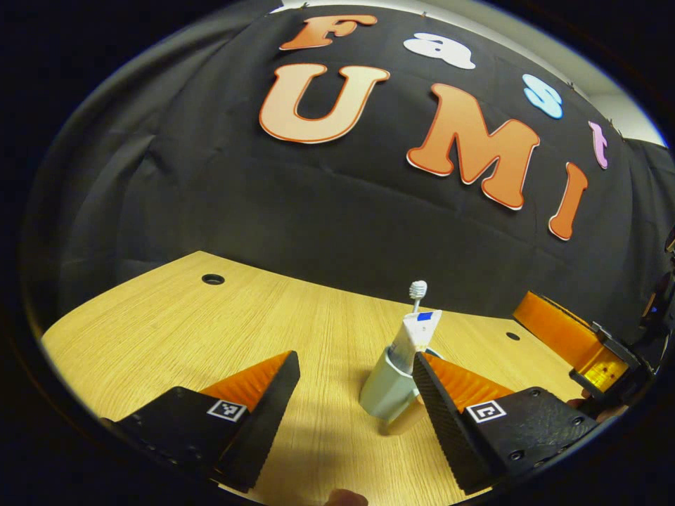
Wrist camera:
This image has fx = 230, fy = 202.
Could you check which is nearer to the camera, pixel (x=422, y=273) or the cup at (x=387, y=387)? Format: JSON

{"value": "cup at (x=387, y=387)"}

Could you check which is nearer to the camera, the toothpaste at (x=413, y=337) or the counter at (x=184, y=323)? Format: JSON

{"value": "toothpaste"}

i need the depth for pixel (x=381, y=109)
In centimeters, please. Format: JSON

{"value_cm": 46.1}

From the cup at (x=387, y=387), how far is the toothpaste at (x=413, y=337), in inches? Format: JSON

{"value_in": 3.2}

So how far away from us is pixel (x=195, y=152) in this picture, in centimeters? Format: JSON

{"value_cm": 52.2}

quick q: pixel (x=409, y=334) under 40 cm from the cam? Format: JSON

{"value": true}

